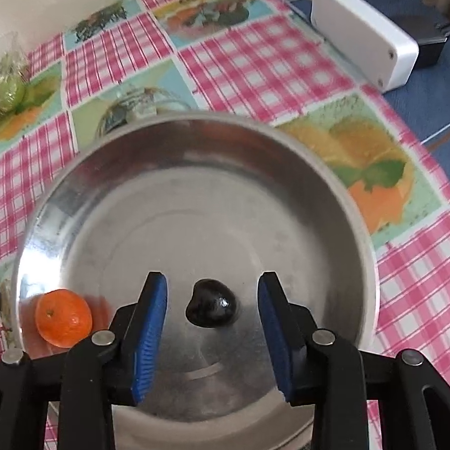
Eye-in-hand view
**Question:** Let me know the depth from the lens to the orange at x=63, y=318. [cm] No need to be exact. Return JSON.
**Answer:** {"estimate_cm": 17}

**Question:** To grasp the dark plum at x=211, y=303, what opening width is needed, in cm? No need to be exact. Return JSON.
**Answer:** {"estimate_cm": 3}

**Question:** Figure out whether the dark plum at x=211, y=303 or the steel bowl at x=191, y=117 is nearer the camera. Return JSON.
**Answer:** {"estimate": "dark plum"}

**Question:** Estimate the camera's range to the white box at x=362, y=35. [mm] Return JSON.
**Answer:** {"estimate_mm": 202}

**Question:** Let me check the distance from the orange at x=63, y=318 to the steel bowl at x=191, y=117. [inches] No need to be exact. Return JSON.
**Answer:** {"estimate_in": 6}

